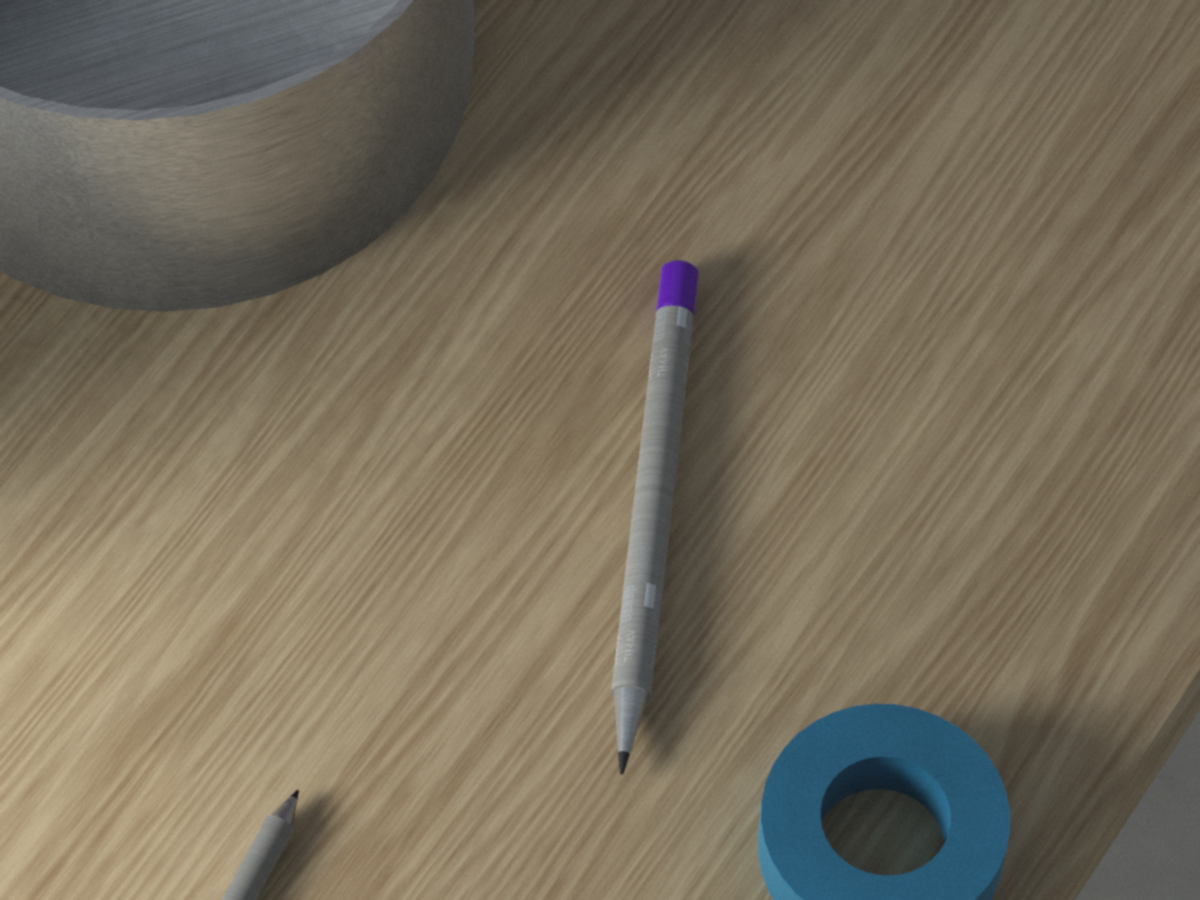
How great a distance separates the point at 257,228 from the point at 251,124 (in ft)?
0.164

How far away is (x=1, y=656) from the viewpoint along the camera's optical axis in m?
1.094

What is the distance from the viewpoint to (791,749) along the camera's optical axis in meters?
1.062

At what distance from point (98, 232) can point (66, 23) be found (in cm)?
9.9

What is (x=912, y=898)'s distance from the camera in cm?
104.3

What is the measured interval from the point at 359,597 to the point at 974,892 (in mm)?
178

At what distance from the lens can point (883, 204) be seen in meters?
1.164

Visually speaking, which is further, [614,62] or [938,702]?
[614,62]

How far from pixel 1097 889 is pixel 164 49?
0.822 m

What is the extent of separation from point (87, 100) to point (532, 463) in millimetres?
165

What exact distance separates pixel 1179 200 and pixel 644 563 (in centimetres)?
18.8

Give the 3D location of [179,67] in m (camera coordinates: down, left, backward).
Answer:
(-0.105, 0.115, -1.179)

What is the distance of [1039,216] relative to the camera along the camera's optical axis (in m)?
1.162

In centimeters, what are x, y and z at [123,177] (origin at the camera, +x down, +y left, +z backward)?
(-6.9, 12.0, -108.5)

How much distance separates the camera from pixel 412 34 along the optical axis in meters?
1.092

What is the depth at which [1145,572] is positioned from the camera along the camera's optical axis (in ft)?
3.639

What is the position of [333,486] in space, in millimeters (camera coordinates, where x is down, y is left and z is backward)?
(9, 69, -1119)

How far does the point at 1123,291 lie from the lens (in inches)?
45.32

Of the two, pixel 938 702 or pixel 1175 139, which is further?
pixel 1175 139

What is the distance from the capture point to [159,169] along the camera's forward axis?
108.2 cm
